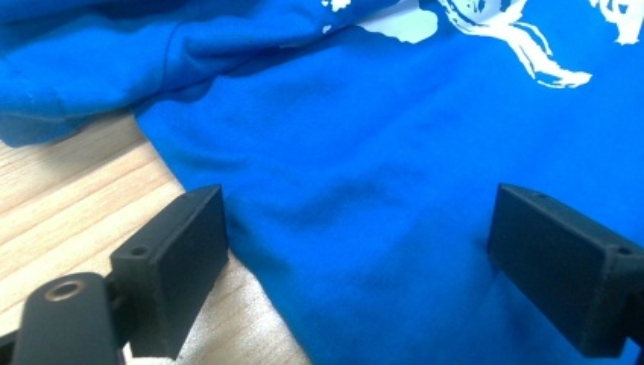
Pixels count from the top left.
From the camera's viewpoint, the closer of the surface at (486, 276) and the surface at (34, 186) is the surface at (486, 276).
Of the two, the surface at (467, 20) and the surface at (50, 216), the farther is the surface at (467, 20).
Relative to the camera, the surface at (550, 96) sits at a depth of 0.119 meters.
